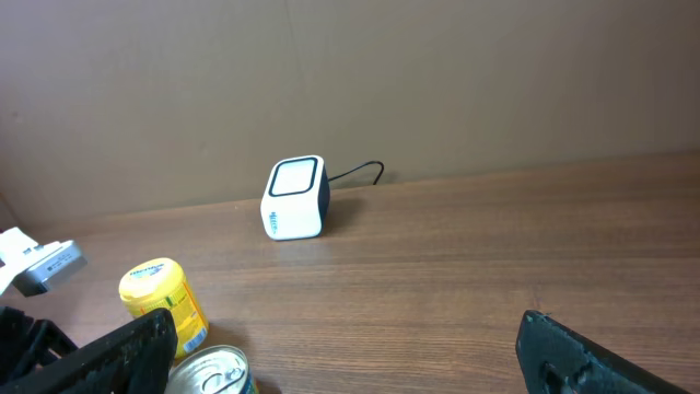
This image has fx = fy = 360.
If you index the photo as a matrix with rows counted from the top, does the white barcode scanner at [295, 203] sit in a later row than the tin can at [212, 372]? No.
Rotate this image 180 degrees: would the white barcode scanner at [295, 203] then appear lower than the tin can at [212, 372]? Yes.
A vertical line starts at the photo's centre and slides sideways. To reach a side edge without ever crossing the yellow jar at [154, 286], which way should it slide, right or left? Right.
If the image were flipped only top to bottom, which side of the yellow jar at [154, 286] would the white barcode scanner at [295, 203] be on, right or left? Right.
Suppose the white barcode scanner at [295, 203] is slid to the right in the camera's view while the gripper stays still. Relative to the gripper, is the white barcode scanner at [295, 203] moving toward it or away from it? Toward it.
